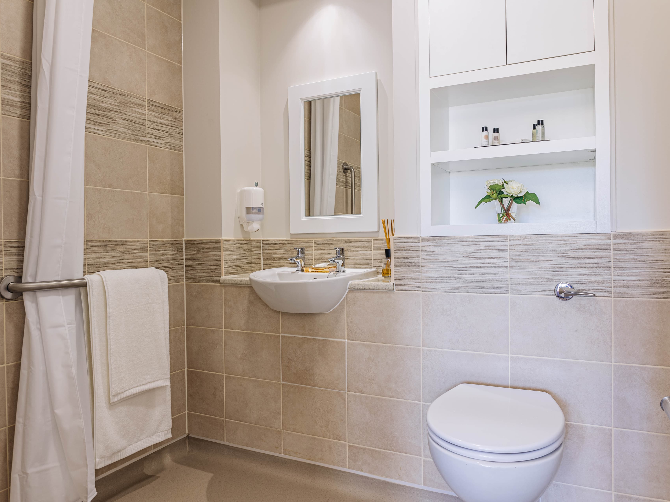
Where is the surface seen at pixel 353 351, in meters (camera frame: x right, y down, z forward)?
(0.07, 0.42, 1.87)

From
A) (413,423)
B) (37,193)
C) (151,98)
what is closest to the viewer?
(37,193)

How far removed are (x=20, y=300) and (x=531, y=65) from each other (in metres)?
1.96

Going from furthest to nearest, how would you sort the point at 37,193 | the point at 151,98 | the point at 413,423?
the point at 151,98
the point at 413,423
the point at 37,193

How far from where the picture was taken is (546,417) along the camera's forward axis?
1.33 meters

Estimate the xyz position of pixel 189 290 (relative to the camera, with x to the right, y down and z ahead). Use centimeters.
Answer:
(-73, 20, 224)

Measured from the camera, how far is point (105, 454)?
5.40 ft

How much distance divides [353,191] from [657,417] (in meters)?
1.44

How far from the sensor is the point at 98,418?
162 centimetres

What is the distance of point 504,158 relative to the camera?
5.58ft

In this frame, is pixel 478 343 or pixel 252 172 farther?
pixel 252 172

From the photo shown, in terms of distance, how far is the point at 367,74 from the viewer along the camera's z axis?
2.13m

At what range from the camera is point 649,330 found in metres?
1.46

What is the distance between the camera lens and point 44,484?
58.2 inches

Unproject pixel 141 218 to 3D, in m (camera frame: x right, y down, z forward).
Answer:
(-0.88, -0.15, 2.01)

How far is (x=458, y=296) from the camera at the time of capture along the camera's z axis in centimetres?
170

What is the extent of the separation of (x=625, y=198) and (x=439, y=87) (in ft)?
2.48

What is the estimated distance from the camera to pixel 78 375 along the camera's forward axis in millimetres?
1592

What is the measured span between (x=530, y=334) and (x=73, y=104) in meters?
1.78

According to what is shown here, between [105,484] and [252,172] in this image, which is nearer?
[105,484]

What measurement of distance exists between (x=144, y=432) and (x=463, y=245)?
147 cm

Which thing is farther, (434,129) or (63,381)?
(434,129)

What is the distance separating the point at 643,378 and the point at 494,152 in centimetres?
89
